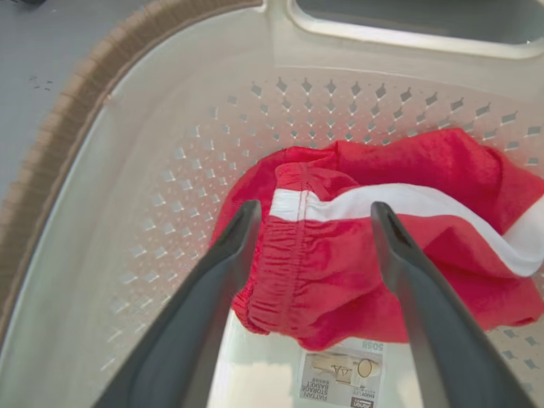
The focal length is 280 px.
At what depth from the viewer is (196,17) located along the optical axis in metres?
0.10

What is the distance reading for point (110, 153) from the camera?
10.1 cm

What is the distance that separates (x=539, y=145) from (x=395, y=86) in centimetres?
7.9

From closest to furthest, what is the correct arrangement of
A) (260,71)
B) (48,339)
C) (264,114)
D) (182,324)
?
1. (182,324)
2. (48,339)
3. (260,71)
4. (264,114)

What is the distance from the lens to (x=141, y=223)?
4.77 inches

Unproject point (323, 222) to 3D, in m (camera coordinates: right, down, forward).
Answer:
(0.025, 0.009, 0.133)

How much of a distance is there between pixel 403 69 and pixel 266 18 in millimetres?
62

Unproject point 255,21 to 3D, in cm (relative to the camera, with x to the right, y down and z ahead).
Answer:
(-0.6, -6.9, 10.3)

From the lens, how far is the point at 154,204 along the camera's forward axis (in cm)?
12.5

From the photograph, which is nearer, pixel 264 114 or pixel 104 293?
pixel 104 293

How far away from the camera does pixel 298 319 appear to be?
0.430 feet

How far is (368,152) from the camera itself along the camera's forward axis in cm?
15.4

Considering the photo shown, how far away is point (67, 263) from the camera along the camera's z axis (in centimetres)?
9.7

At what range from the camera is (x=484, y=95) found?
0.11 metres

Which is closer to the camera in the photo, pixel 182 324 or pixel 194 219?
pixel 182 324

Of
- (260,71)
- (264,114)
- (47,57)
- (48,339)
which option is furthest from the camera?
(47,57)

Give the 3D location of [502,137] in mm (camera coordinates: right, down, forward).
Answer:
(119, -35, 127)

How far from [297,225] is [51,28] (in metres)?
0.40

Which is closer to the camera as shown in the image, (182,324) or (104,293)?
(182,324)

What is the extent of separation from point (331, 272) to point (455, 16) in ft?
0.98

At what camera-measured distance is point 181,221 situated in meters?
0.14

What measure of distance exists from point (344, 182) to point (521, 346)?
0.500 feet

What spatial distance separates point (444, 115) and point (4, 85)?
1.468 ft
